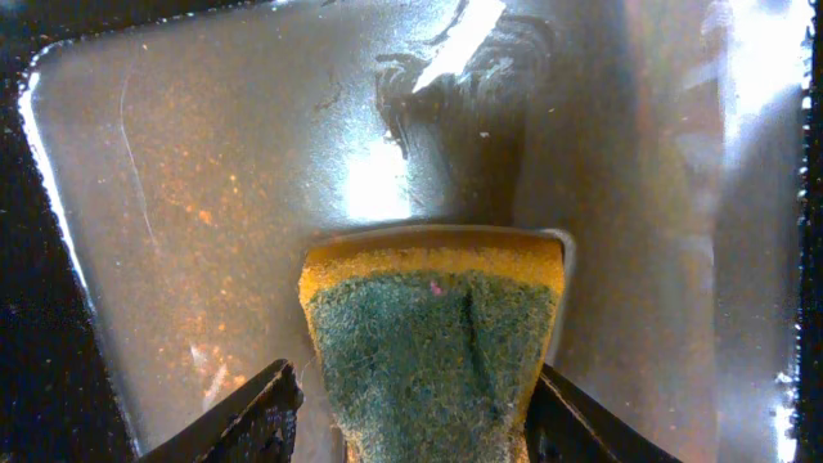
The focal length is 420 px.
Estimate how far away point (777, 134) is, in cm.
8.3
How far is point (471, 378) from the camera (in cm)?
7.9
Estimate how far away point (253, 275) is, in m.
0.102
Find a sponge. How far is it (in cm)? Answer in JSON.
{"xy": [430, 304], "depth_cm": 7.7}
